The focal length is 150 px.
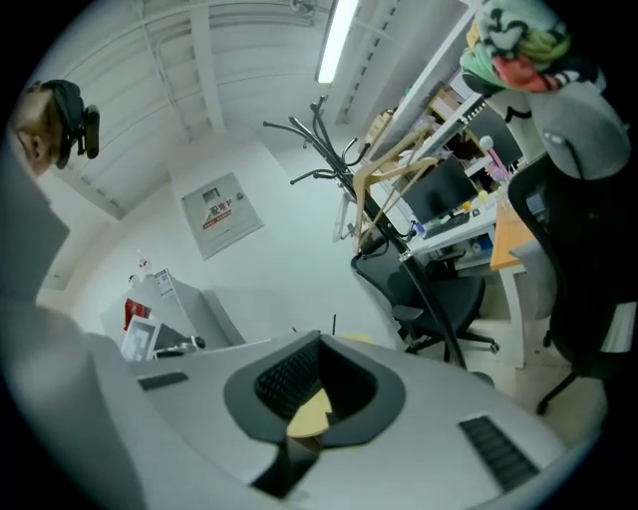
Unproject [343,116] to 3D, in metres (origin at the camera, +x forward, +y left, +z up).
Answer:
(2.033, -0.451, 2.353)

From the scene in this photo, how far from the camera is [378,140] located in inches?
55.44

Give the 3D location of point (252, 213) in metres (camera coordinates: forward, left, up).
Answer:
(1.051, 0.476, 0.296)

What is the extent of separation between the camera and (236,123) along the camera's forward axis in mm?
1258

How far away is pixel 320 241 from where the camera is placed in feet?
3.683

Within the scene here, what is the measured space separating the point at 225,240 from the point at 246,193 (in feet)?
1.337

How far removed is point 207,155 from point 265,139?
0.768m

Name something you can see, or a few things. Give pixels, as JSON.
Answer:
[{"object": "hanger", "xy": [383, 159]}]

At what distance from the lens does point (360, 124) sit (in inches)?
78.06

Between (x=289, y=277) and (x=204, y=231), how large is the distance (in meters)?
0.702

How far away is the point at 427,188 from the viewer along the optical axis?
113.2cm

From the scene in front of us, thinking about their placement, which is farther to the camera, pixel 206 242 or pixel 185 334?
pixel 206 242

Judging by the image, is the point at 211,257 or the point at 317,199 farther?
the point at 317,199

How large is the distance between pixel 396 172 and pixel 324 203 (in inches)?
40.26

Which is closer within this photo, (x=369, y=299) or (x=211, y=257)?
(x=211, y=257)

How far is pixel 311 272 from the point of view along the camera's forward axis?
1046mm

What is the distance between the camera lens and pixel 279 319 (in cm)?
91.8

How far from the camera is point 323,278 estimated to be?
1.055 m
